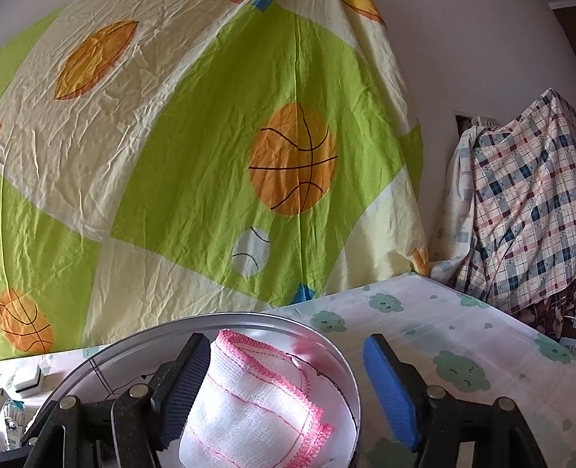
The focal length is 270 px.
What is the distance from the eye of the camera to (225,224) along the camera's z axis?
37.6 centimetres

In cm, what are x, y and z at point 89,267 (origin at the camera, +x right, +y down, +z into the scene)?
(-30.1, 4.1, 32.0)

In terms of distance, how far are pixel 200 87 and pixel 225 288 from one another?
300 mm

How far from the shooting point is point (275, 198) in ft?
1.25

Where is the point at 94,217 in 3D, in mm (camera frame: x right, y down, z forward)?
(-273, -32, 305)

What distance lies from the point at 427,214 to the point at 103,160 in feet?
1.79

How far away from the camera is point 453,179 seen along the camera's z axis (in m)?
0.43

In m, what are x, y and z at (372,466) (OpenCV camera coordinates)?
(0.059, 0.157, 0.123)

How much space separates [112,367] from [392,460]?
288mm

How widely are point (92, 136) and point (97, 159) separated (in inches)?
1.49

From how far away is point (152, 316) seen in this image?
0.37 meters

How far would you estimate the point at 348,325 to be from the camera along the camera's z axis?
322 mm

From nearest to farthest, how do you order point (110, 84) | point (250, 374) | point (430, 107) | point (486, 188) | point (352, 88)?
point (250, 374) < point (110, 84) < point (352, 88) < point (486, 188) < point (430, 107)

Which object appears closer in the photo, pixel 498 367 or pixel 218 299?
pixel 498 367

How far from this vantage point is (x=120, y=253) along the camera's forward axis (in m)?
0.34

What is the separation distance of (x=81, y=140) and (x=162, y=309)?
29.4 centimetres

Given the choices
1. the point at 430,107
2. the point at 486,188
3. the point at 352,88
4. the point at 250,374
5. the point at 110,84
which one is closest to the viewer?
the point at 250,374

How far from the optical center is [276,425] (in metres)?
0.14

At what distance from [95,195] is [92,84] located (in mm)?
177

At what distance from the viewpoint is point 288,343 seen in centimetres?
24.1

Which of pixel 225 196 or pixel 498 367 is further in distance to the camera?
pixel 225 196

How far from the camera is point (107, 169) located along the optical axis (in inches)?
11.83

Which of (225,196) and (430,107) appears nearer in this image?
(225,196)
